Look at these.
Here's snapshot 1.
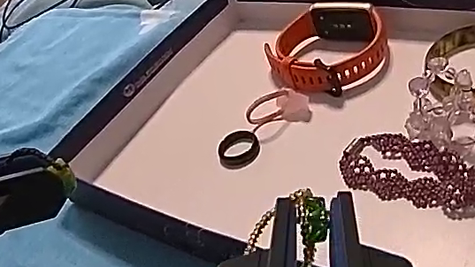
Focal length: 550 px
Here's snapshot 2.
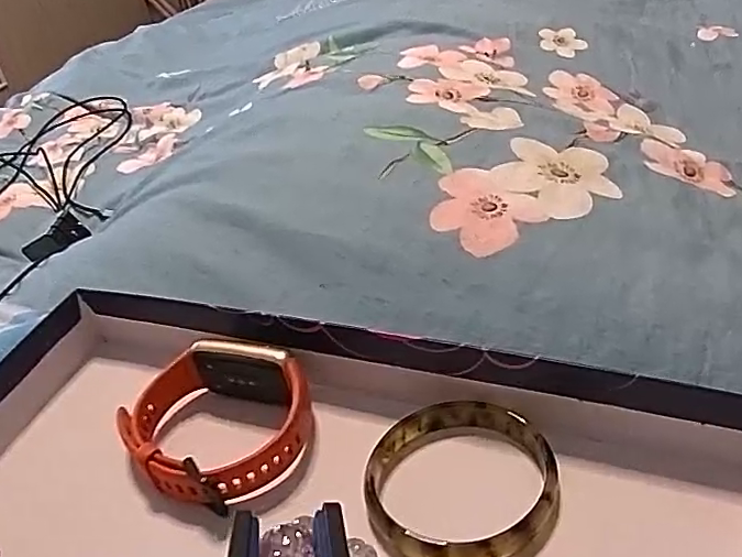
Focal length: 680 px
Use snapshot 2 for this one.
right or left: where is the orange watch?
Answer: left
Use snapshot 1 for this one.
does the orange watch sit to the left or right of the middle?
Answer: right
